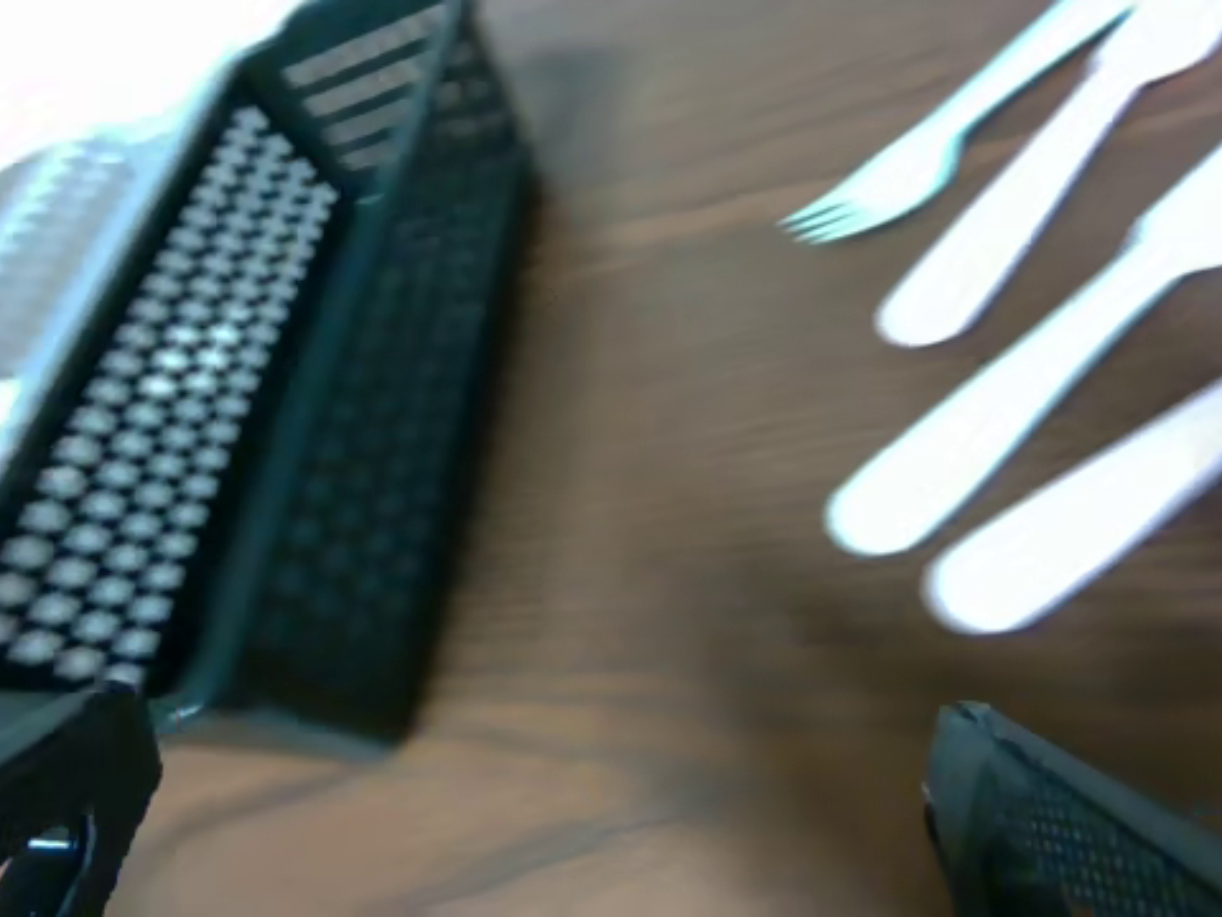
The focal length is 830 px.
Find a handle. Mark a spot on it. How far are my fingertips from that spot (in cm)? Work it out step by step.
Where the fingertips would meet: at (533, 758), depth ≈ 9.5 cm
Handle: at (902, 495), depth ≈ 20.8 cm
Forward = object depth − fingertip depth = 20.8 − 9.5 = 11.3 cm
Right of the fingertips ≈ 9.3 cm
Down from the fingertips ≈ -2.5 cm
Straight-line distance = √(forward² + right² + down²) = √(11.3² + 9.3² + (-2.5)²) = 14.8 cm
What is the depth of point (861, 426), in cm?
22.4
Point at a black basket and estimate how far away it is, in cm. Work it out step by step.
Position in the image: (204, 556)
Edge pixels: (91, 318), (459, 516)
Size in pixels = √((459 − 91)² + (516 − 318)²) = 418 px
True size ≈ 14.5 cm
Distance = focal length × true size ÷ size in pixels = 830 × 14.5 ÷ 418 = 28.8 cm
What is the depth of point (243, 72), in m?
0.351
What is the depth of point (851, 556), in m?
0.206
